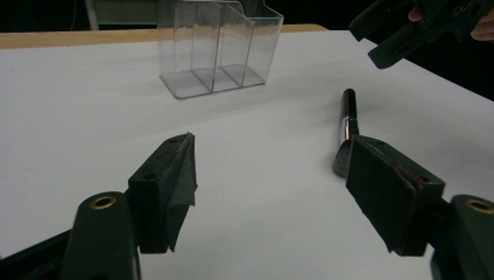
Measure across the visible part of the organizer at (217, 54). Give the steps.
Real size ≈ 13.1 cm
Opposite edges: (159, 49), (274, 49)
Apparent size = 274 − 159 = 115 px
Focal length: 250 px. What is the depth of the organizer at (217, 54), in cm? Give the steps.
Distance = focal length × real size ÷ apparent size = 250 × 13.1 ÷ 115 = 28.5 cm
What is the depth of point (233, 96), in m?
0.303
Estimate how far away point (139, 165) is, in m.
0.199
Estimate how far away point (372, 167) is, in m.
0.083
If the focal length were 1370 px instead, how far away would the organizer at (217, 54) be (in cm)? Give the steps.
Distance = focal length × real size ÷ apparent size = 1370 × 13.1 ÷ 115 = 156.1 cm
